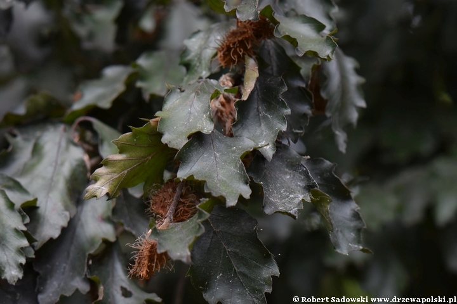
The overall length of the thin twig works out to 23 millimetres.
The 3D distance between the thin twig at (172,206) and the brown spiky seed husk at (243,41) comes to 90 millimetres.
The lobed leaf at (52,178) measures 39 millimetres across.
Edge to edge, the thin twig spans 3 millimetres.
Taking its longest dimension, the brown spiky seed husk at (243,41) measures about 31 millimetres.
